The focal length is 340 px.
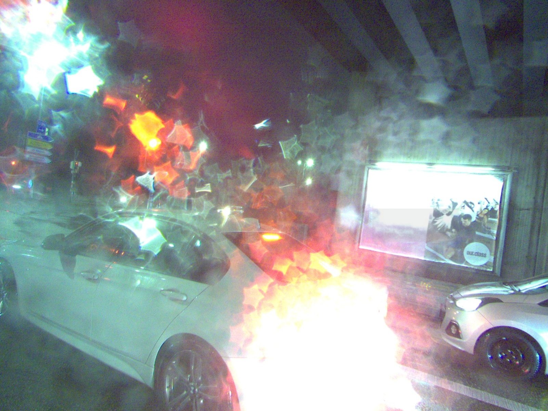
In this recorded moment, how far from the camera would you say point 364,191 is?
10.9 meters

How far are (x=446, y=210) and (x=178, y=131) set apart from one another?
57.4 meters

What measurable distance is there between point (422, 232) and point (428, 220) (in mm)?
364

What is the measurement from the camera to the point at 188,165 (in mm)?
68188

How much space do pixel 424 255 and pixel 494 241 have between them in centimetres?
177

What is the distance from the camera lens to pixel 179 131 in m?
61.1

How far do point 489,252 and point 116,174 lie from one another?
5249cm

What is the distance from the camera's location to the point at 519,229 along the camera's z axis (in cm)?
913

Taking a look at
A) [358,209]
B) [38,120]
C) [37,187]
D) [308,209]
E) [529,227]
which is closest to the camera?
[529,227]

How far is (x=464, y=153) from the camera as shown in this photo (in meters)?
9.85

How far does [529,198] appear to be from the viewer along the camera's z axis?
9.09 metres

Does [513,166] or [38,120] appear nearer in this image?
[513,166]

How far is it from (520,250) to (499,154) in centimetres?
251

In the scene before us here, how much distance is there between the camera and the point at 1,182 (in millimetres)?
40771

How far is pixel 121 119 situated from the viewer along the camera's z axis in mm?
66402

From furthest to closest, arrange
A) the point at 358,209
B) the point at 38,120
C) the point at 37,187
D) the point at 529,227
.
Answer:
the point at 37,187 → the point at 38,120 → the point at 358,209 → the point at 529,227

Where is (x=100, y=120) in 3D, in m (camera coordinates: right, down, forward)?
(-28.67, -13.50, 55.38)

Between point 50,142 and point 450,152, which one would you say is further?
point 50,142

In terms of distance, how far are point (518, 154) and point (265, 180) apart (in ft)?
197

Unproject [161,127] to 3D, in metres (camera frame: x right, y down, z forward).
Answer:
(-20.36, -13.54, 60.78)

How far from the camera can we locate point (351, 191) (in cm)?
1124

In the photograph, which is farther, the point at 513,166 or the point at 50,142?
the point at 50,142

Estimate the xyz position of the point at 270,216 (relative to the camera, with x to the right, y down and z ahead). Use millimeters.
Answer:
(-199, 542, 17160)
